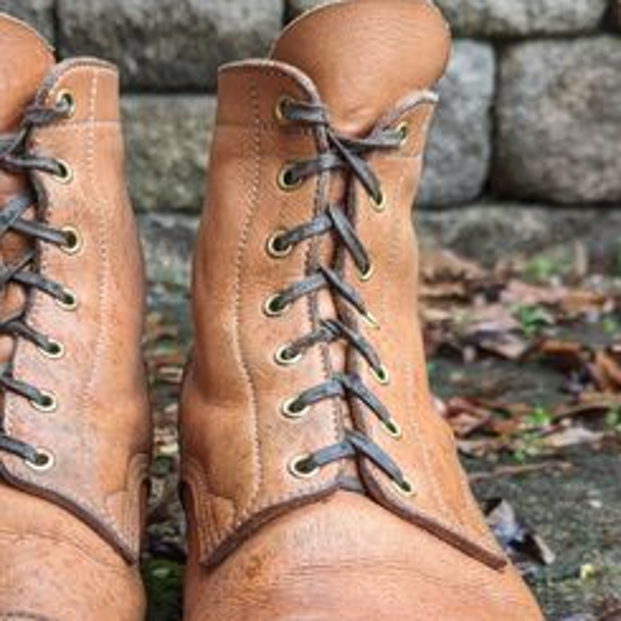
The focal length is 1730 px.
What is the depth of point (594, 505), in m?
0.721
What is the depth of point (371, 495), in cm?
51.9
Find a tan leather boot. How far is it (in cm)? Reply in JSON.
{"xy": [351, 553], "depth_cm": 50.0}
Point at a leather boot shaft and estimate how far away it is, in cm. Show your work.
Pixel: (11, 285)
Endpoints: (1, 16), (26, 487)
Apparent size = √((26 − 1)² + (487 − 16)²) = 472 px
True size ≈ 15.0 cm
Distance from the camera = focal length × true size / apparent size = 1730 × 15.0 / 472 = 55.0 cm
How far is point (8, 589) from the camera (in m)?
0.482
